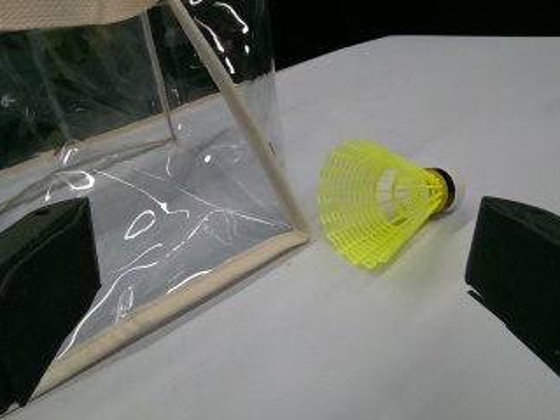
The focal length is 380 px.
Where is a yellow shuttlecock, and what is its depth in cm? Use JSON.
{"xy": [380, 195], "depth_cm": 24.1}
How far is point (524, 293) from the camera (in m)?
0.08
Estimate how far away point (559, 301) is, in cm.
6.9
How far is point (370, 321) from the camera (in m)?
0.16
